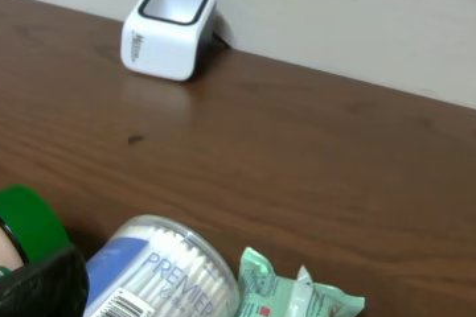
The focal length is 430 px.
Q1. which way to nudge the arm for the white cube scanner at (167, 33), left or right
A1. Left

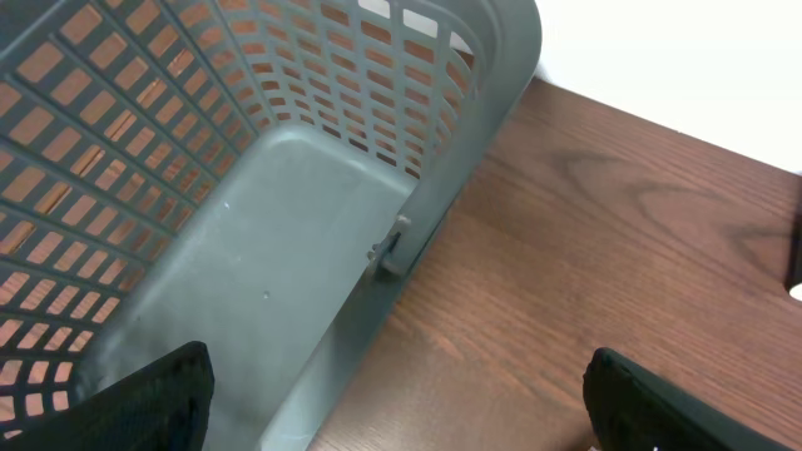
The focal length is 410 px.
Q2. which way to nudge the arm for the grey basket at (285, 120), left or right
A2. Left

